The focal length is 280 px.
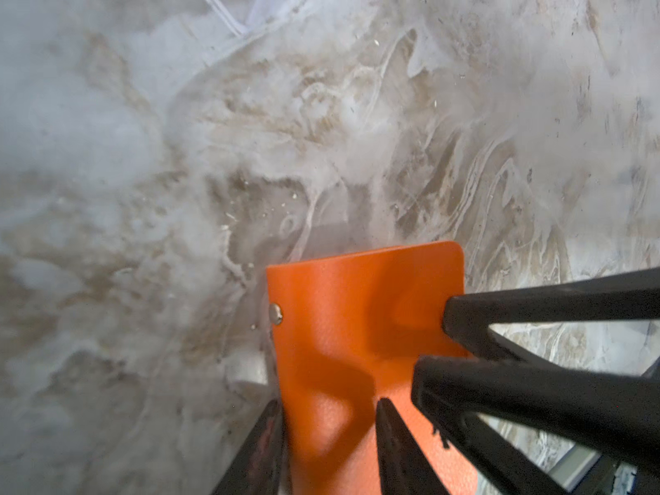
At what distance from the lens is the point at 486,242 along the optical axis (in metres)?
0.163

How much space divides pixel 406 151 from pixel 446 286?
0.202 feet

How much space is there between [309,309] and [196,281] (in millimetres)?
36

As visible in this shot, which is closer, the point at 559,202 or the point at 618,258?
the point at 559,202

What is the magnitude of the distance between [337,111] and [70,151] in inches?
3.31

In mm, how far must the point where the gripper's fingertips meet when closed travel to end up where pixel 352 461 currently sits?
15

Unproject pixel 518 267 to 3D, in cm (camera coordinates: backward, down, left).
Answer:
(-18.0, 1.3, -12.2)

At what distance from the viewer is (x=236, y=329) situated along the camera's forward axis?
90 mm

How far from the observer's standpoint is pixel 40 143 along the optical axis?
6.8cm

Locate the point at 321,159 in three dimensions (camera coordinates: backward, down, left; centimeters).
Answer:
(-10.8, -3.1, 0.3)

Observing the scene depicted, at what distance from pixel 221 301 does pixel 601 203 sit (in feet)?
1.087

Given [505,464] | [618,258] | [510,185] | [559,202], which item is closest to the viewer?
[505,464]

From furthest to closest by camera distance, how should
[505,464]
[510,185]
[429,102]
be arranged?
1. [510,185]
2. [429,102]
3. [505,464]

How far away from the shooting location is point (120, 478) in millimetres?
74

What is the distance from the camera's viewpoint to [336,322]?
0.087 metres

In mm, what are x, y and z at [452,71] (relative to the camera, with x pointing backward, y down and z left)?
(-149, -85, -64)

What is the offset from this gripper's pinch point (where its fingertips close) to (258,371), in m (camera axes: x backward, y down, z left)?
(-0.002, -0.015, 0.023)

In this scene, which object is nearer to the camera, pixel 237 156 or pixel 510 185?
pixel 237 156

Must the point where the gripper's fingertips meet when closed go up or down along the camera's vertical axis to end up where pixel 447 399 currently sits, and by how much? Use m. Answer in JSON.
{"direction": "up", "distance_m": 0.018}

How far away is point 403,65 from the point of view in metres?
0.131

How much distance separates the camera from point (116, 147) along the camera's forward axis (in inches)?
2.99

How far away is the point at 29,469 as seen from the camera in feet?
0.213

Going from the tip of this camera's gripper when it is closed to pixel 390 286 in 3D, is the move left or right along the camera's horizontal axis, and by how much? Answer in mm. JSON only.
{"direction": "right", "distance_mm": 22}

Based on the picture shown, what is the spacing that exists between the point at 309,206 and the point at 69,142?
6.8 cm

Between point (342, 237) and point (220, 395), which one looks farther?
point (342, 237)

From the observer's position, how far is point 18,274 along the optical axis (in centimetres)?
6.6

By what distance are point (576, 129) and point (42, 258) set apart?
325 mm
